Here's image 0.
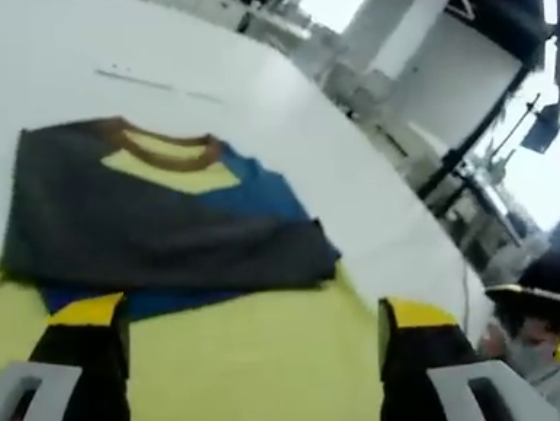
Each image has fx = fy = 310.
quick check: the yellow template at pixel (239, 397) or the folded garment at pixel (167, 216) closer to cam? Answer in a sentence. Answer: That would be the yellow template.
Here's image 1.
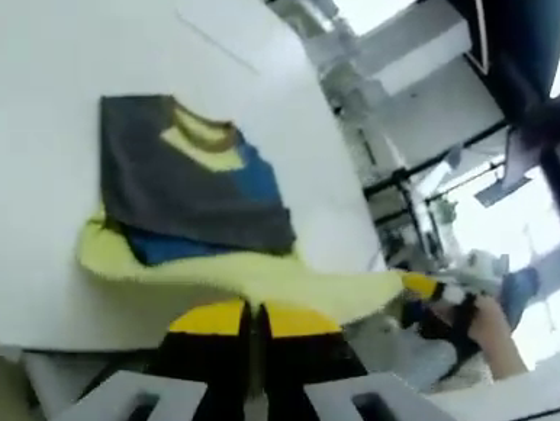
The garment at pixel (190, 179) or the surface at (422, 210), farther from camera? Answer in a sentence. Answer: The surface at (422, 210) sits farther back.
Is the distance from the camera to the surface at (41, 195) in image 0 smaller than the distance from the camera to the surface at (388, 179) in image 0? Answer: yep
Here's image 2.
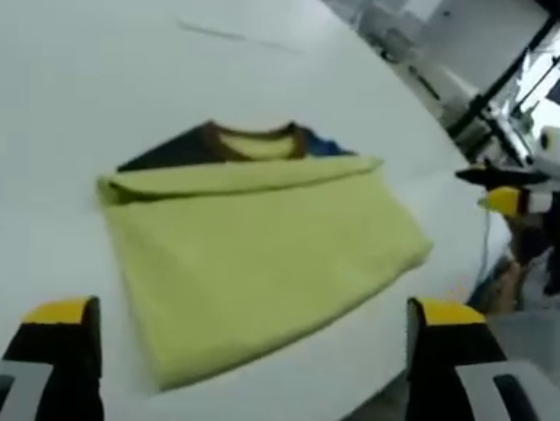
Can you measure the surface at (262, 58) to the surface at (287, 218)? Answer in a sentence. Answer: It's about 33 centimeters.
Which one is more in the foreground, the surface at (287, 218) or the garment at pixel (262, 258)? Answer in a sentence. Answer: It's the garment at pixel (262, 258).
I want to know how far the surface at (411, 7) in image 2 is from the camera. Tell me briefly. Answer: Maybe 333 centimeters.
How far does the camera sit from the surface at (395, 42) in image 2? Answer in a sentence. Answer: The surface at (395, 42) in image 2 sits about 307 centimeters away.
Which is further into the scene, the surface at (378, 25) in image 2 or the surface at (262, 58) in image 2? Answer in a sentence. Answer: That would be the surface at (378, 25) in image 2.
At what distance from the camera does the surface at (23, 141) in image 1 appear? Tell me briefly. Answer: Estimated at 20 centimeters.
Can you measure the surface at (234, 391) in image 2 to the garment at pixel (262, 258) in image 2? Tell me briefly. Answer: Just about 11 centimeters.
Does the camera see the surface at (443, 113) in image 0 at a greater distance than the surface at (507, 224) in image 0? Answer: yep
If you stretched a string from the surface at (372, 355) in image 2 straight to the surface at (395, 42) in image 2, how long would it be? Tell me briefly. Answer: Just about 372 centimeters.
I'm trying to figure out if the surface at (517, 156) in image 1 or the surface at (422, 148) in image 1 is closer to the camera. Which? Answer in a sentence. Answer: The surface at (517, 156) in image 1 is closest.
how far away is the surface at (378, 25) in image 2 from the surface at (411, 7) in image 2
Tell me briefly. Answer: Somewhere around 90 centimeters.
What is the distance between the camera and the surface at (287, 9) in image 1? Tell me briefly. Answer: Close to 303 centimeters.
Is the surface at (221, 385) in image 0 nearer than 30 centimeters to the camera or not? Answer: yep
